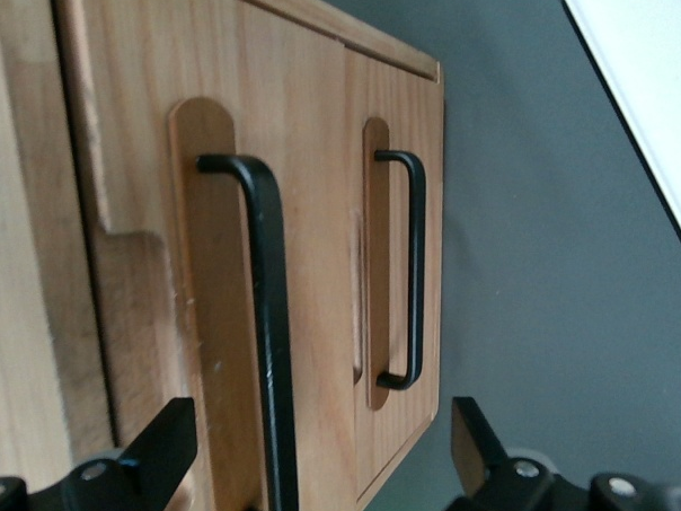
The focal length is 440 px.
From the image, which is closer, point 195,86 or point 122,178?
point 122,178

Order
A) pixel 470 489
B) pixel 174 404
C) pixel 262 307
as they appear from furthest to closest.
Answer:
pixel 262 307 → pixel 174 404 → pixel 470 489

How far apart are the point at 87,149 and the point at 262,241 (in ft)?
0.203

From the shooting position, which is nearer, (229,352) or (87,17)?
(87,17)

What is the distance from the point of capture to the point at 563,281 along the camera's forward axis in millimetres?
362

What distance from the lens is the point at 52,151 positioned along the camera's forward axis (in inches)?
5.13

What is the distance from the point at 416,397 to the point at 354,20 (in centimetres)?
30.7

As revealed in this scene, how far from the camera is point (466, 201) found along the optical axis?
1.298ft

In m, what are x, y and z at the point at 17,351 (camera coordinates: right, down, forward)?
(-0.111, 0.033, 0.150)

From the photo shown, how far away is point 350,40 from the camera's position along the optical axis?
256 mm

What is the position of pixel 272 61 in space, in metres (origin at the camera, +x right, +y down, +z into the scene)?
(-0.031, -0.089, 0.200)

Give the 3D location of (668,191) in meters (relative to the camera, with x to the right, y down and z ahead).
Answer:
(0.236, -0.046, 0.307)

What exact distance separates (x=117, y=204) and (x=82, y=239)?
0.61 inches

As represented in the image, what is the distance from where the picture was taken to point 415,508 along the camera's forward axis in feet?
1.627

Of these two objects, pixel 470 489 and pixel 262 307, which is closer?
pixel 470 489

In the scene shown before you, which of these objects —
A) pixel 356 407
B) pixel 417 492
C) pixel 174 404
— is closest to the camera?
pixel 174 404

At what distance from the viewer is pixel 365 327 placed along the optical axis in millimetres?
300

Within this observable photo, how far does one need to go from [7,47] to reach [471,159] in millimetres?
339

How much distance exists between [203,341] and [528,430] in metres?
0.352

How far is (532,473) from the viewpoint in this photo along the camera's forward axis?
0.091 metres

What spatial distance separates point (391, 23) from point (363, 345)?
29.7 centimetres

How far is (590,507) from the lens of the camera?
0.089 metres

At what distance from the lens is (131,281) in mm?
155
